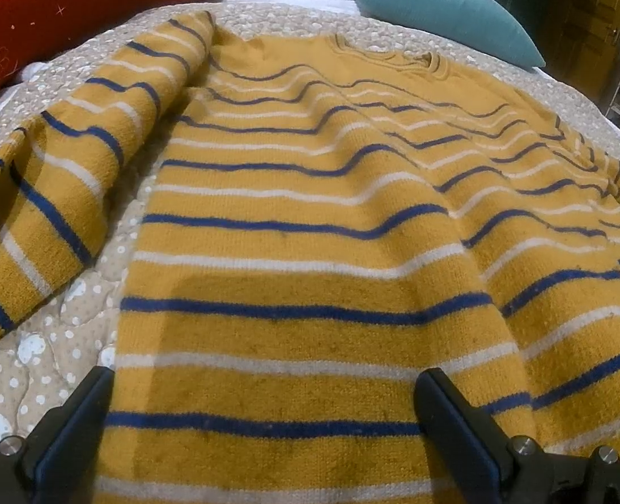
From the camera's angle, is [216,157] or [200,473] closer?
[200,473]

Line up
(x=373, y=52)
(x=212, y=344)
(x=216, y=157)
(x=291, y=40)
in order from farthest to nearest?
(x=373, y=52), (x=291, y=40), (x=216, y=157), (x=212, y=344)

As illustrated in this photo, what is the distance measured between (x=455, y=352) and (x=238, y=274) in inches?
3.07

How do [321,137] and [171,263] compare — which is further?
[321,137]

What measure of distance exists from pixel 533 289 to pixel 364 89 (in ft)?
0.692

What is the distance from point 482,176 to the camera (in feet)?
0.558

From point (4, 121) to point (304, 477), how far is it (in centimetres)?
30.1

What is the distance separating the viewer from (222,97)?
0.214 m

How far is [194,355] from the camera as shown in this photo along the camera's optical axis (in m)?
0.098

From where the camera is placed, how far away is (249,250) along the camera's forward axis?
0.127 m

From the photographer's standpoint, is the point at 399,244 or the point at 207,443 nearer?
the point at 207,443

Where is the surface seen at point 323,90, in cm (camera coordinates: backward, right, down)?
(-21.6, 1.1, -10.8)

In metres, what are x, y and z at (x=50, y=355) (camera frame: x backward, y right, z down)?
(-0.091, -0.088, 0.035)

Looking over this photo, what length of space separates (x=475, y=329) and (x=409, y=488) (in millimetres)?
54

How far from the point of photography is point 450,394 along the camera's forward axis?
0.087 m

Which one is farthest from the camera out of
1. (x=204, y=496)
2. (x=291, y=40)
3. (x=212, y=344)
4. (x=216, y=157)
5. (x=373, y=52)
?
(x=373, y=52)

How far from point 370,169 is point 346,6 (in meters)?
0.735

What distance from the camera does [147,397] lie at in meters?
0.086

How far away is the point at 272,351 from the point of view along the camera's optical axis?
0.337 feet

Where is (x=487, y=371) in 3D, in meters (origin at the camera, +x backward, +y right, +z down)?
(-0.095, 0.057, 0.036)

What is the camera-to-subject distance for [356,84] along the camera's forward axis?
0.268 metres

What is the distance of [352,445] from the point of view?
88 mm
